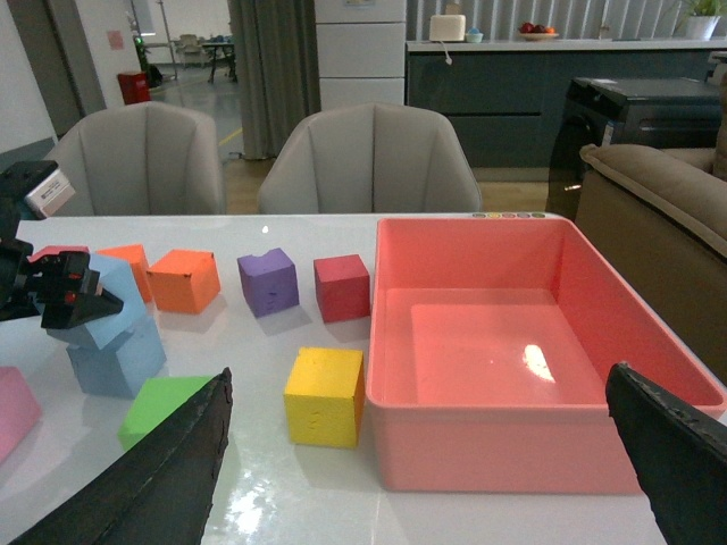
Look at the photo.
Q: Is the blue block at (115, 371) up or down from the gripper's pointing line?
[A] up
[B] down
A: [B] down
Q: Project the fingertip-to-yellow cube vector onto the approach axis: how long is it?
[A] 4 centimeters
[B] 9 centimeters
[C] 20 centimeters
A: [C] 20 centimeters
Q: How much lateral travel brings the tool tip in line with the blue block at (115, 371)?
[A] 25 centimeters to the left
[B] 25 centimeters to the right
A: [A] 25 centimeters to the left
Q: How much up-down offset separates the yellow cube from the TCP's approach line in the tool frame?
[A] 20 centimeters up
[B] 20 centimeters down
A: [B] 20 centimeters down
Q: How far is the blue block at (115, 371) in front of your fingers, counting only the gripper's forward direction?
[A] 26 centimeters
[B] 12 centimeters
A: [A] 26 centimeters
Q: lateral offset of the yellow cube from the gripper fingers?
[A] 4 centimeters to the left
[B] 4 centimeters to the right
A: [A] 4 centimeters to the left
